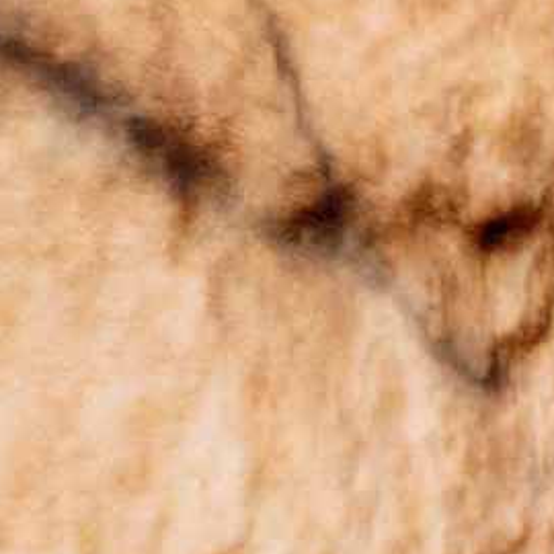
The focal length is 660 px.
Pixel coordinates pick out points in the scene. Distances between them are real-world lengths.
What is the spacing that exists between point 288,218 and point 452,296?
3.19 feet

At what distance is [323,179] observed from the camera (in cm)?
256

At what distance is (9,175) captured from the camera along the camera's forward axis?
2003 millimetres

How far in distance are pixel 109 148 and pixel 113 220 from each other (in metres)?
0.23

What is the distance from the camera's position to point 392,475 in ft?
9.17

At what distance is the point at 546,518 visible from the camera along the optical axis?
3397 mm

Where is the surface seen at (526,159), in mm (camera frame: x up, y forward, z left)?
(603, 3234, -1245)

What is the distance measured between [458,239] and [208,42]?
148cm

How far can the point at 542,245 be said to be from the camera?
341 cm

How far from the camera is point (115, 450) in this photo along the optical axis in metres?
2.16

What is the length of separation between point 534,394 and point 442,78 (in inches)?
64.5

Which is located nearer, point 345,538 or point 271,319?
point 271,319

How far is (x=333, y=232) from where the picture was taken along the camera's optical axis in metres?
2.59

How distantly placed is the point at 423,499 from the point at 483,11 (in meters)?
2.17

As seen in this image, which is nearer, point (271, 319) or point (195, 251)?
point (195, 251)

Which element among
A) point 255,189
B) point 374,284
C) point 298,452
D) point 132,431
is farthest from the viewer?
point 374,284

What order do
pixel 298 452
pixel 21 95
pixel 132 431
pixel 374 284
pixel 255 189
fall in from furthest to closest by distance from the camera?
pixel 374 284 > pixel 298 452 > pixel 255 189 > pixel 132 431 > pixel 21 95

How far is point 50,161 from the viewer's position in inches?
79.9

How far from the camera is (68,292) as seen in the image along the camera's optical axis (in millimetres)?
2064

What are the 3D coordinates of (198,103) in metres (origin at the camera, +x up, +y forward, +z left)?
(0.61, 2.24, 0.28)

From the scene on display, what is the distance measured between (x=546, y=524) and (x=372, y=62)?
2420mm

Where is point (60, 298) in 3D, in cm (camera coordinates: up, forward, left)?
(-6, 206, 67)

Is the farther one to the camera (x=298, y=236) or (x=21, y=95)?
(x=298, y=236)
